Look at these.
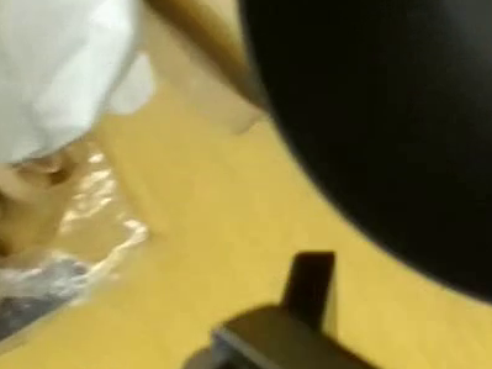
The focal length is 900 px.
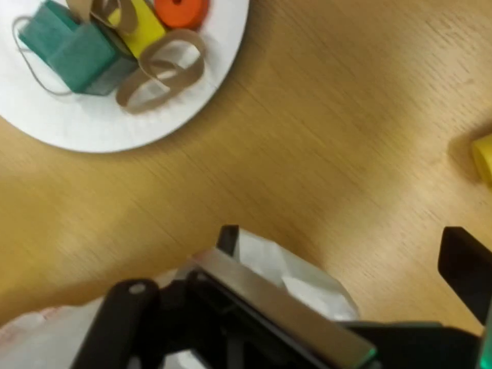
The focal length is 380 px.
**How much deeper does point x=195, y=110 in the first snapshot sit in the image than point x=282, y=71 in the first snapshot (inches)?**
3.6 inches

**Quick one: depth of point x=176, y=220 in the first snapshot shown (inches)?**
13.7 inches

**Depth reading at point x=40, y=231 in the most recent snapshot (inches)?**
12.4 inches

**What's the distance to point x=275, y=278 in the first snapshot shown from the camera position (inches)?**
13.7 inches

